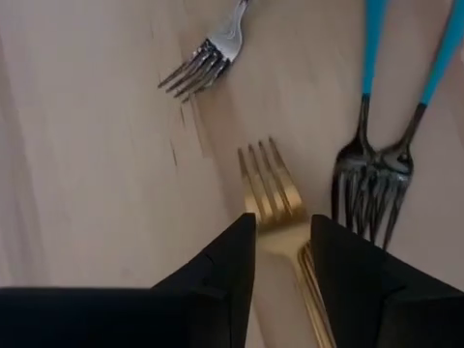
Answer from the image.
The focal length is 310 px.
Exercise: find the lateral displacement from the fingertips to the gold fork at 273,184. Give it in mm. Tell me briefly.

From here, 4 millimeters to the left.

how much further forward from the jaw tips to the gold fork at 273,184
Give it in mm. Tell me briefly.

Approximately 48 millimeters.

